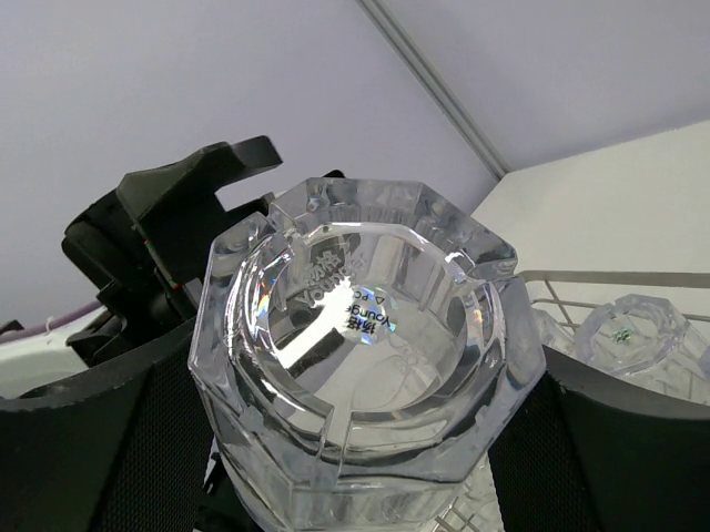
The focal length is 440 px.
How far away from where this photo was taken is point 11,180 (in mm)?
655

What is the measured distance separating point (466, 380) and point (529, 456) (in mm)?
29

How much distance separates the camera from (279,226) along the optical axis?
4.00 inches

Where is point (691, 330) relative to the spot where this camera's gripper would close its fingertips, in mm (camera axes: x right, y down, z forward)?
(200, 21, 104)

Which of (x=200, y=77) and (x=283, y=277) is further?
(x=200, y=77)

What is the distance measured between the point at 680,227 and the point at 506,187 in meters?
0.443

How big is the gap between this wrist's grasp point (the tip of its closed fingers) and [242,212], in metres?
0.155

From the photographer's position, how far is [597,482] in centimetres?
6.9

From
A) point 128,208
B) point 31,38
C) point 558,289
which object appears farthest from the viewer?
point 31,38

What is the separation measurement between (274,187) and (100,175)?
28.4cm

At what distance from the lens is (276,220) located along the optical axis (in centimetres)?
10.3

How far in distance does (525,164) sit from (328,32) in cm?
47.3

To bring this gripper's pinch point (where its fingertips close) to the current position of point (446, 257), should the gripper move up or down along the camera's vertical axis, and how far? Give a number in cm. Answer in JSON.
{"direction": "up", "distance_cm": 2.0}

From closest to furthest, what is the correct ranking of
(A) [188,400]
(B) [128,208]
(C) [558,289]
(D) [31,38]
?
(A) [188,400], (B) [128,208], (C) [558,289], (D) [31,38]

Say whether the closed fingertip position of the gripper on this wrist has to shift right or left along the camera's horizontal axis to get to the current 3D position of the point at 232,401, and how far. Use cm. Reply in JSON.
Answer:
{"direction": "left", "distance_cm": 2.1}

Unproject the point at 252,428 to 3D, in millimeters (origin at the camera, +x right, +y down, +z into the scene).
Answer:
(-20, 31, 82)

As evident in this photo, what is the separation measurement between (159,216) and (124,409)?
0.525 ft

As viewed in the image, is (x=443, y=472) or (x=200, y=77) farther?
(x=200, y=77)

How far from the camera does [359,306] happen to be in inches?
3.90

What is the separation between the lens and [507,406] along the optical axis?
86 mm

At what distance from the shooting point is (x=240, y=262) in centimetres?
9.7

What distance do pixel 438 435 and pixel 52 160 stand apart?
2.607 feet

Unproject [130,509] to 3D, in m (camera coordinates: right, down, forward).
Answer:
(-0.044, 0.048, 0.084)

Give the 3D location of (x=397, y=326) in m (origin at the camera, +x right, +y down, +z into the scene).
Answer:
(0.009, 0.013, 0.096)

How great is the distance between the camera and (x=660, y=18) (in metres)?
0.540

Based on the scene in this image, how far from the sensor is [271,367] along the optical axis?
8.5 cm
